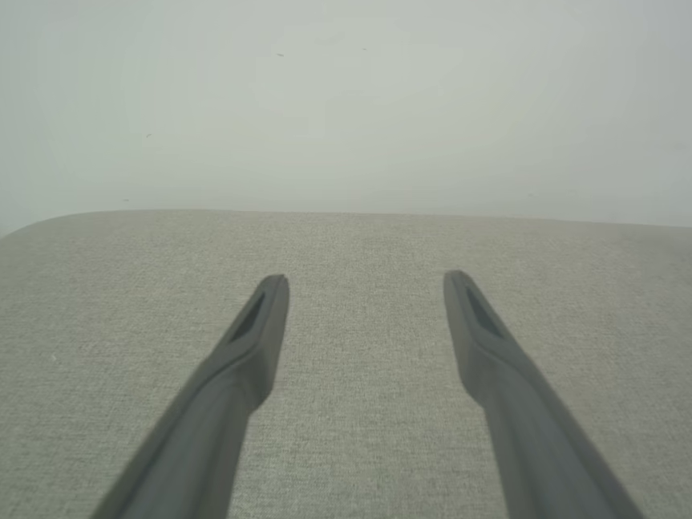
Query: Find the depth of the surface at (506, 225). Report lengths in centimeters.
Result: 45.0
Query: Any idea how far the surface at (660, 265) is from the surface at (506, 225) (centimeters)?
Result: 16.1
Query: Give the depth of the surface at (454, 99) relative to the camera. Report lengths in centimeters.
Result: 57.9
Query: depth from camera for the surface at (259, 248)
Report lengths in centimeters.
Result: 39.7
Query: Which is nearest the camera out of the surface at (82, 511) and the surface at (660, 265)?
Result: surface at (82, 511)
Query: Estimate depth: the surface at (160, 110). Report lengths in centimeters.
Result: 61.0
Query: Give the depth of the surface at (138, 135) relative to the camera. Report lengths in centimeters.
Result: 63.1
